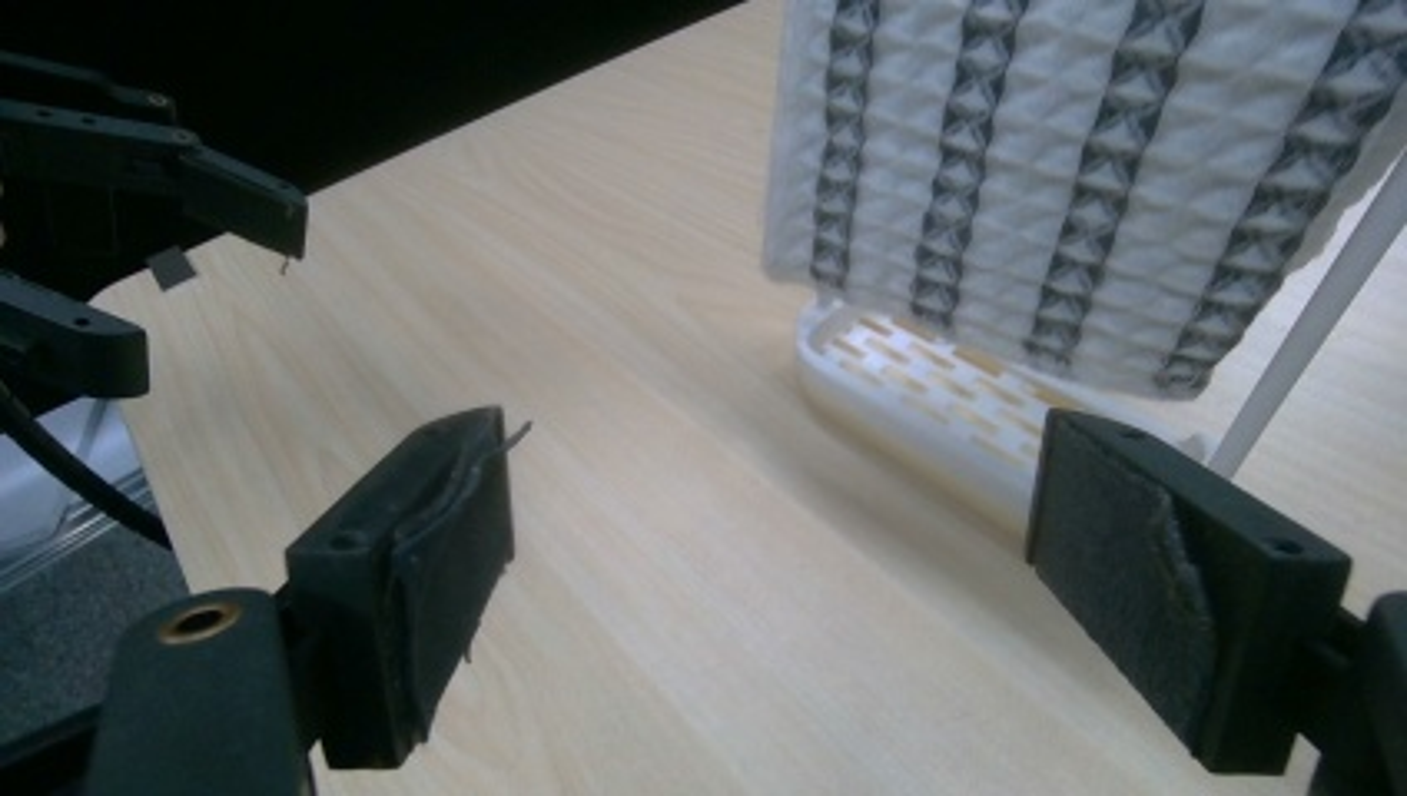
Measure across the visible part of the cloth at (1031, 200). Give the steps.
True size: about 14.1 cm
Edge pixels: (764, 200), (1329, 200)
Size in the image = 1329 - 764 = 565 px
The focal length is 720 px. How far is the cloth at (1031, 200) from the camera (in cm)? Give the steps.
Depth = focal length * true size / size in the image = 720 * 14.1 / 565 = 18.0 cm
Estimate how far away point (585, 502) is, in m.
0.287
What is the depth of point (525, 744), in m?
0.226
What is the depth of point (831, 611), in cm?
24.4
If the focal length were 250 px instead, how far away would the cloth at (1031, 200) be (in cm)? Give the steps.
Depth = focal length * true size / size in the image = 250 * 14.1 / 565 = 6.2 cm
